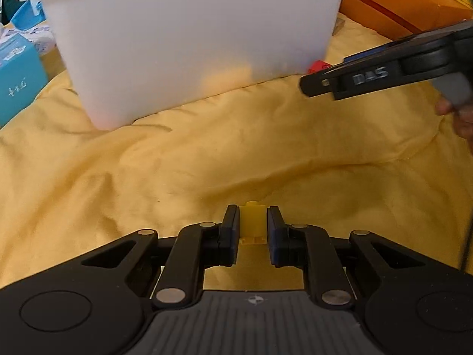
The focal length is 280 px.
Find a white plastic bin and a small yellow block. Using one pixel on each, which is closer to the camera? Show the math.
White plastic bin: pixel (193, 14), depth ≈ 17.8 cm
Small yellow block: pixel (252, 220), depth ≈ 13.2 cm
Compare the depths: 13.2 < 17.8
Closer to the camera: small yellow block
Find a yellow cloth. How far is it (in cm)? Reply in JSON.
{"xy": [140, 183], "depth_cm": 18.7}
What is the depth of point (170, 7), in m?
0.166
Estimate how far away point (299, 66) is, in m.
0.273
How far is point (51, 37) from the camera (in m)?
0.304
